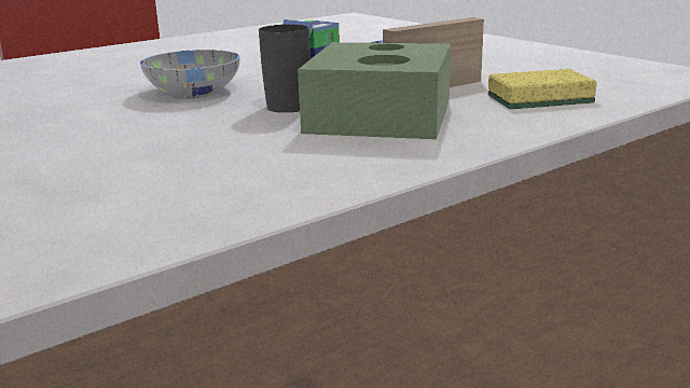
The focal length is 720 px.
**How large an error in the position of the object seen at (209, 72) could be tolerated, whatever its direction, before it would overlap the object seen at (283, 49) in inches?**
2.4

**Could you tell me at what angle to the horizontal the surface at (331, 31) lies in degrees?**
90

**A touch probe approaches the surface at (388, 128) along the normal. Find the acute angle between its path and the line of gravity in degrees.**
90

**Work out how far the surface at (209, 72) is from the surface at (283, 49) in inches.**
4.5

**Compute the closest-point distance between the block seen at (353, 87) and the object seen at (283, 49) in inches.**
0.6

